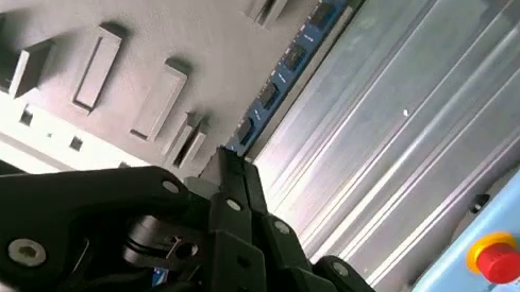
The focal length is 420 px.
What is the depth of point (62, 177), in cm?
9.7
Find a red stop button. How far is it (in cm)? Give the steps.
Position in the image: (502, 263)
Opposite edges: (485, 247), (516, 278)
Size in the image = √((516 - 485)² + (278 - 247)²) = 44 px
Physical size ≈ 2.9 cm
Depth = focal length · physical size / size in the image = 420 · 2.9 / 44 = 27.7 cm
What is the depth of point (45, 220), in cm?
8.3
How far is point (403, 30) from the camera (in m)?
0.275
